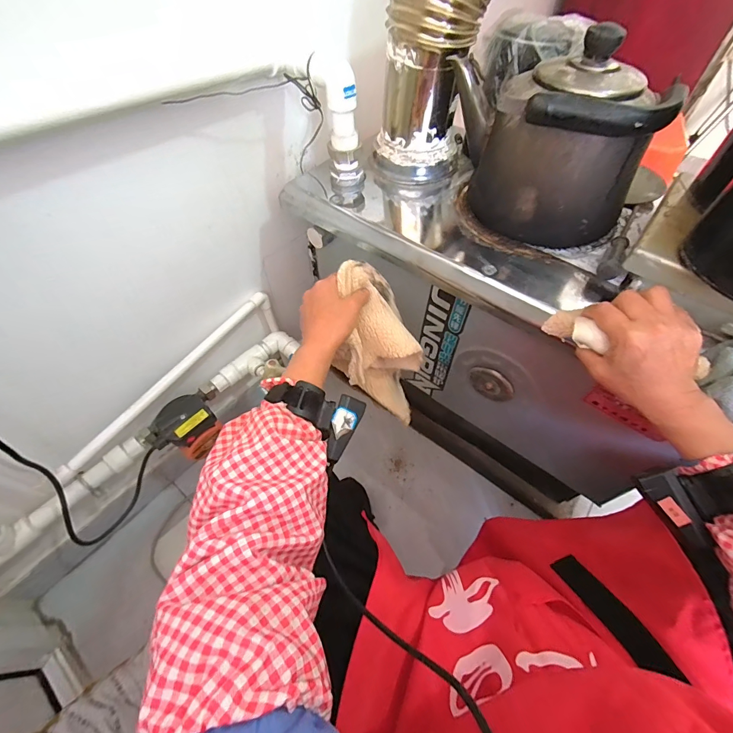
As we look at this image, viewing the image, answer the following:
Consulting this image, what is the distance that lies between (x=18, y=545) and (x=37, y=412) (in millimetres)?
211

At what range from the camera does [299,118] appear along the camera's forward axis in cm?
62.3

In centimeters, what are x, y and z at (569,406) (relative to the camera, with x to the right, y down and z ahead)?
(31.0, 6.0, 53.8)

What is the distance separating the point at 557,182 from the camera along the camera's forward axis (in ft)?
1.378

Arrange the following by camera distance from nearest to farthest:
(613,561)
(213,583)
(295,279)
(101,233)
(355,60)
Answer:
(213,583), (613,561), (101,233), (355,60), (295,279)

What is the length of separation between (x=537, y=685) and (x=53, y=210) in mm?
758

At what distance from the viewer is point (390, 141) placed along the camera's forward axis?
566mm

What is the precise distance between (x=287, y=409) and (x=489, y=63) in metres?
0.593

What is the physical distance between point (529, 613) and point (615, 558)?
0.593 feet

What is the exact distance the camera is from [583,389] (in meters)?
0.490

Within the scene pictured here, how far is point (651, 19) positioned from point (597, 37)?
3.290ft

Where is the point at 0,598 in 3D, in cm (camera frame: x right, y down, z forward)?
(-63.2, 40.0, 65.6)

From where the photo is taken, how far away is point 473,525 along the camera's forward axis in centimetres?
81.3

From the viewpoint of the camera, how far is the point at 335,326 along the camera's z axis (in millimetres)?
406

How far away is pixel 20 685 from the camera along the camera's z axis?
0.615 meters

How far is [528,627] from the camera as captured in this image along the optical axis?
0.360 m

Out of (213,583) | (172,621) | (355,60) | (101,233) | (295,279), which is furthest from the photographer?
(295,279)

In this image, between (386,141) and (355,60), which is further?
(355,60)

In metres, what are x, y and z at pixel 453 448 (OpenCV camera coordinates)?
(0.219, 0.204, 0.896)

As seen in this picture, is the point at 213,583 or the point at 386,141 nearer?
the point at 213,583

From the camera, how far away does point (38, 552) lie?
726mm

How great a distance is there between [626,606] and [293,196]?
0.714 metres

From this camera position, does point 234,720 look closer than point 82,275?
Yes
